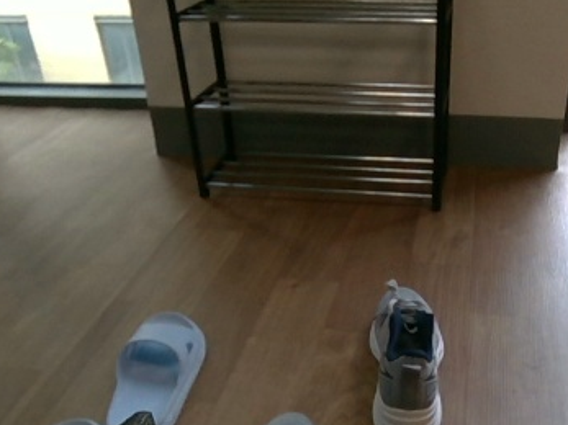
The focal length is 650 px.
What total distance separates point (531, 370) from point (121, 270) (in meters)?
0.728

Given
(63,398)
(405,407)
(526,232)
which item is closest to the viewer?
(405,407)

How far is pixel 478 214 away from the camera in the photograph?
131.2 centimetres

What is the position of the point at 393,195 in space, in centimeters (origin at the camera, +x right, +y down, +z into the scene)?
(22.9, -3.5, 135.1)

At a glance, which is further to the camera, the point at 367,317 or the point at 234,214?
the point at 234,214

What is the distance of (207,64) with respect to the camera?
1.478 metres

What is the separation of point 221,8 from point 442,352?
840 mm

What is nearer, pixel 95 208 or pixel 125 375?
pixel 125 375

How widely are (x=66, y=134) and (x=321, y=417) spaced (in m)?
1.360

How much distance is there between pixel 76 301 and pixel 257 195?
0.481 m

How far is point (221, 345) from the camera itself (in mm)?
966

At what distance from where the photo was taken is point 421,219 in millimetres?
1306

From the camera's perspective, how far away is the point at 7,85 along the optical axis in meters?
2.251

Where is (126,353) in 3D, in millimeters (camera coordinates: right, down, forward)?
(-204, 187, 874)

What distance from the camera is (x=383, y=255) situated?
1183mm

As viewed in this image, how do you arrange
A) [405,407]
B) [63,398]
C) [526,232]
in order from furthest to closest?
[526,232]
[63,398]
[405,407]

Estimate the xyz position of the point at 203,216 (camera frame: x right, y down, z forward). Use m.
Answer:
(-0.161, 0.012, 1.385)

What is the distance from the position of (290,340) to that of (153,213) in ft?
1.853

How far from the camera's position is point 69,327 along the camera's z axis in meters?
1.055

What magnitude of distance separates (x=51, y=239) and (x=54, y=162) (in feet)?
1.437

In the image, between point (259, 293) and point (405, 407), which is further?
point (259, 293)

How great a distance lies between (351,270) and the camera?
3.745 ft

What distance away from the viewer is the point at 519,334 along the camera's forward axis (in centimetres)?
92.8
